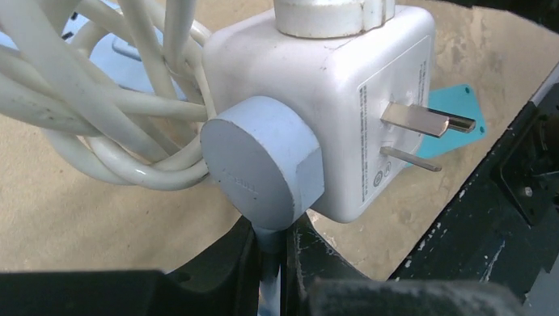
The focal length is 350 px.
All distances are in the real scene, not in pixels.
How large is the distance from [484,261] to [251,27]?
11.60 inches

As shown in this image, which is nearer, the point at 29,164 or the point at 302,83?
the point at 302,83

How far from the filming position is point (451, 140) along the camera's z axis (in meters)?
0.292

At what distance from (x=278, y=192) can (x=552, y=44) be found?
52.1cm

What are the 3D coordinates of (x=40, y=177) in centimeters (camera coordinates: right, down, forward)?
(-12.2, 1.0, 18.2)

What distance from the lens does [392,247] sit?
262 mm

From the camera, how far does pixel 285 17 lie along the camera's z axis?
0.305ft

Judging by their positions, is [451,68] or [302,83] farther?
[451,68]

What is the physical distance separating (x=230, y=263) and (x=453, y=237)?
0.849 feet

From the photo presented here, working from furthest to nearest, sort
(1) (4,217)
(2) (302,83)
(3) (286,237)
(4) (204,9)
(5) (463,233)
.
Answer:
(5) (463,233) > (4) (204,9) > (1) (4,217) > (3) (286,237) > (2) (302,83)

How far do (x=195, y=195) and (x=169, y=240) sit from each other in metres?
0.029

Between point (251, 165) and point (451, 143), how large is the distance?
0.258 m

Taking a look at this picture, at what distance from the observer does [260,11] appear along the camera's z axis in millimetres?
255

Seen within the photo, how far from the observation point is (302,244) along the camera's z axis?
0.330 ft

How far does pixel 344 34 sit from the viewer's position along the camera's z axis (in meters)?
0.091

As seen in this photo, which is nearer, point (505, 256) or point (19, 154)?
point (19, 154)

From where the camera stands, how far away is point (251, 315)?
4.53 inches

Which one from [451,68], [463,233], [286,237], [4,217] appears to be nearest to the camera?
[286,237]

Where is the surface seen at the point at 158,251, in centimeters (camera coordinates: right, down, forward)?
(-6.7, 5.2, 19.7)

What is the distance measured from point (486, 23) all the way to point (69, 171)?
42.5 centimetres

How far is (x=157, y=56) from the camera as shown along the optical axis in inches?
4.65

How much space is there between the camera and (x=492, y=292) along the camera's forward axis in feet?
0.109

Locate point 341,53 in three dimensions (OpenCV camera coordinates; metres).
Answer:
(0.016, -0.026, 0.085)
